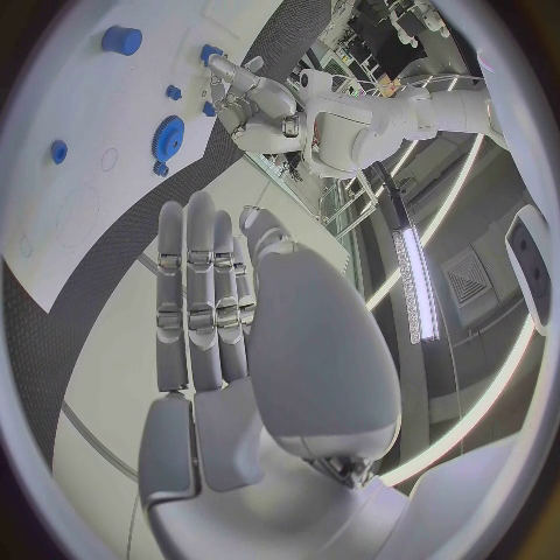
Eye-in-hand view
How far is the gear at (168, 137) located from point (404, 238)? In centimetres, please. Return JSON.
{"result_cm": 77.9}
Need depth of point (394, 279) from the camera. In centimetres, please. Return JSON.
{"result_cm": 128.5}
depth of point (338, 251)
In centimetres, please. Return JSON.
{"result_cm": 135.6}
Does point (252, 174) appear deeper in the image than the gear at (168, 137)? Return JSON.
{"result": true}
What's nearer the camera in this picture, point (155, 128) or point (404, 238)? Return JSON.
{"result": "point (155, 128)"}
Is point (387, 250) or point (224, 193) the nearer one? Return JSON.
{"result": "point (224, 193)"}
